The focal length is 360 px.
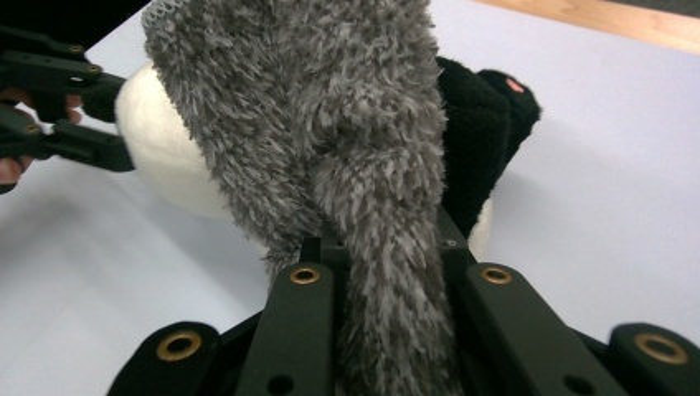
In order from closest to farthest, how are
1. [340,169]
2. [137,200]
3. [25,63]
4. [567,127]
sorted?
[340,169], [25,63], [567,127], [137,200]

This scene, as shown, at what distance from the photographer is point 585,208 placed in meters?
0.229

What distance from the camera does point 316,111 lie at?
8.5cm

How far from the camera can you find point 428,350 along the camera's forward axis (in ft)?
0.224

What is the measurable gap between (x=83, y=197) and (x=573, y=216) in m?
0.397

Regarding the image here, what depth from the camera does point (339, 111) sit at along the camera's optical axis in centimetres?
8.2

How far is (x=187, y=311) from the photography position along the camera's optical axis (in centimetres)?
24.9

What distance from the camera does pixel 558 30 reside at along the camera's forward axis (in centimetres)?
30.7

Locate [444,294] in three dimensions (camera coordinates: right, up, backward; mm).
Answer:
(20, -20, -74)

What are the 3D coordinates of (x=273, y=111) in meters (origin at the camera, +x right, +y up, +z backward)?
(-0.020, 0.023, -0.095)

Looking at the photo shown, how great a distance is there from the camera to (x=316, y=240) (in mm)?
95

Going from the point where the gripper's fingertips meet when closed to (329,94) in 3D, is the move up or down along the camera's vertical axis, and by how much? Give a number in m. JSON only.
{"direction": "up", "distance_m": 0.030}

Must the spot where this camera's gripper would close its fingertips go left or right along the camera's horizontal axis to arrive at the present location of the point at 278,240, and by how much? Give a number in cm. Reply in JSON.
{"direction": "left", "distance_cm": 2.9}

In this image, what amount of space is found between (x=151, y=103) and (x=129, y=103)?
1.5cm

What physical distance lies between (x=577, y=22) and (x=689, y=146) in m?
0.161

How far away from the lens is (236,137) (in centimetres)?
9.5

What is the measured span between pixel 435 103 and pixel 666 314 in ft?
0.679

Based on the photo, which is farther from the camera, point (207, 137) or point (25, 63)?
point (25, 63)

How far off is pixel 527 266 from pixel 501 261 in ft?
0.050

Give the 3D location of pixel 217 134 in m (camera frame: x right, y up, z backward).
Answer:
(-0.035, 0.017, -0.095)

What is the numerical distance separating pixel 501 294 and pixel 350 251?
31 millimetres

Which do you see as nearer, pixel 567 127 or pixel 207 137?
pixel 207 137

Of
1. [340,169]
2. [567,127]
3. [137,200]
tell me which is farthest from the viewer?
[137,200]

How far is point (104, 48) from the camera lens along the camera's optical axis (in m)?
0.417

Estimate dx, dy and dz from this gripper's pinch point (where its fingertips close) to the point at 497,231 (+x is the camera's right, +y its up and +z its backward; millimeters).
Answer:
(88, -16, -122)

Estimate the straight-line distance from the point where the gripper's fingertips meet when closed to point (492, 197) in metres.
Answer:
0.161
